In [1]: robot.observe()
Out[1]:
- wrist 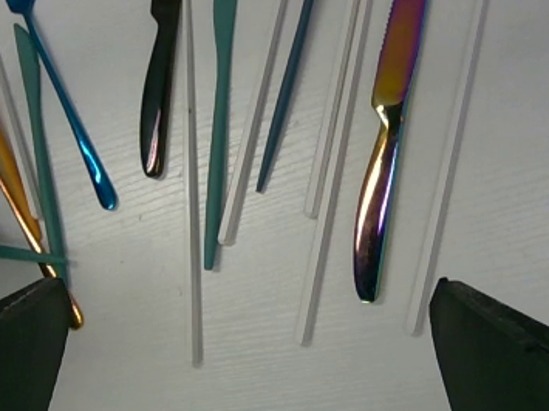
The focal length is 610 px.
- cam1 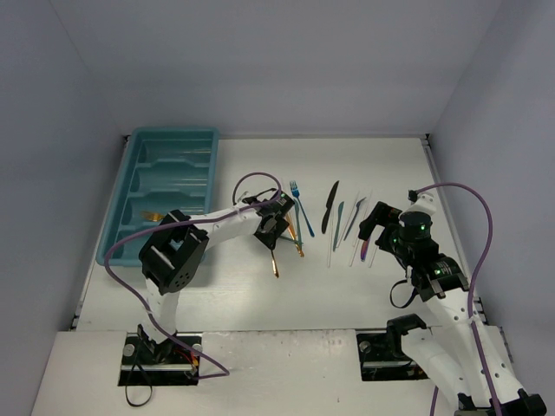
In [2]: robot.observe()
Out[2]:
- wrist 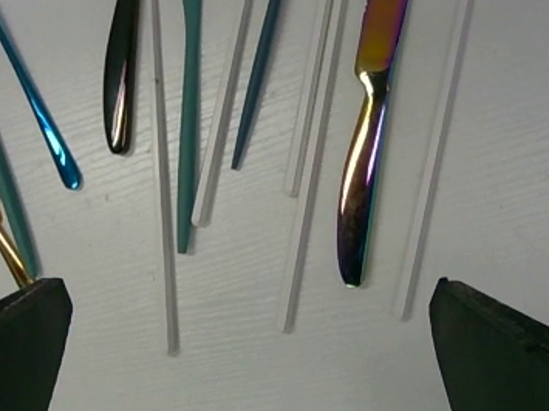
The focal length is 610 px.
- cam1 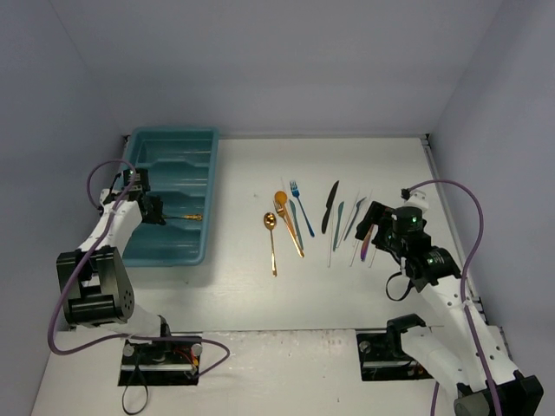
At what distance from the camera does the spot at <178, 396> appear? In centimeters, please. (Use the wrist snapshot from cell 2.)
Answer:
31.7 centimeters.
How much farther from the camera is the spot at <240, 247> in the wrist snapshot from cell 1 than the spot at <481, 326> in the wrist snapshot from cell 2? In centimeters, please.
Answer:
22.2 centimeters.
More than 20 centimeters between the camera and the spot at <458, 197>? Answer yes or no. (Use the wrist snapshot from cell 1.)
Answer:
Yes.
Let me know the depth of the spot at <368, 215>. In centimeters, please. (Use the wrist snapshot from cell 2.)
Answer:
29.2 centimeters.
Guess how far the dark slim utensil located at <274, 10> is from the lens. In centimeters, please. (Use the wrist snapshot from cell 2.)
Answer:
30.9 centimeters.
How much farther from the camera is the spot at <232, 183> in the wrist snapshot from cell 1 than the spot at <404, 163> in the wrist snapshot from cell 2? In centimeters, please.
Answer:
4.8 centimeters.
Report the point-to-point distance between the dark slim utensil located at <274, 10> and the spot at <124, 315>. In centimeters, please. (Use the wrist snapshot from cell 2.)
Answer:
17.9 centimeters.
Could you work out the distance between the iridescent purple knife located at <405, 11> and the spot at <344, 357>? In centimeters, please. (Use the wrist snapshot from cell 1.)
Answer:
18.3 centimeters.
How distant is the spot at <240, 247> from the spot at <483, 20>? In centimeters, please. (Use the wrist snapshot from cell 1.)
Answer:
17.3 centimeters.
